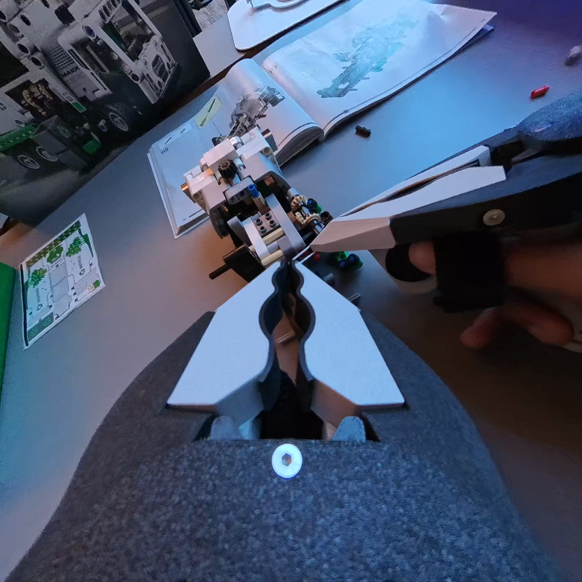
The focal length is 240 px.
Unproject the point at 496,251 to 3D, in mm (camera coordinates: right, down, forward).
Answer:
(80, -15, 95)

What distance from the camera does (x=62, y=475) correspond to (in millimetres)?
207

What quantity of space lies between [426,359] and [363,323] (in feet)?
0.317

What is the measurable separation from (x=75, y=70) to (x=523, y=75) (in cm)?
47.0

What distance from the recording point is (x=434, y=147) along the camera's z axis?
0.213 metres

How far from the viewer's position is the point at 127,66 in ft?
1.025

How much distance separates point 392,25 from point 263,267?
0.343 meters

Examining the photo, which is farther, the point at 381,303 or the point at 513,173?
the point at 381,303

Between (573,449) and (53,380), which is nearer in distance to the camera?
(573,449)

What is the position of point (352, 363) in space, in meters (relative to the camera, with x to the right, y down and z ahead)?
(0.019, 0.022, 0.075)

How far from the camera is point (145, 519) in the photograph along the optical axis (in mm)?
42

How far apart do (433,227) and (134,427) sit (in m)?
0.119

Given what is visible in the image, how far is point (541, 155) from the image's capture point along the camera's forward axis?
0.087 m

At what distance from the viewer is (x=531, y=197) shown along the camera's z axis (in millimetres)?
74

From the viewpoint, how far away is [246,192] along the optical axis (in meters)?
0.173

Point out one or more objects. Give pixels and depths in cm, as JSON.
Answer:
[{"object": "open instruction booklet", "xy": [315, 78], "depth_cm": 28.1}, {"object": "sticker sheet", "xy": [61, 280], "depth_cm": 30.2}]

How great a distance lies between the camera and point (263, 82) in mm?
282

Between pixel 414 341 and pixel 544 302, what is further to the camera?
pixel 414 341
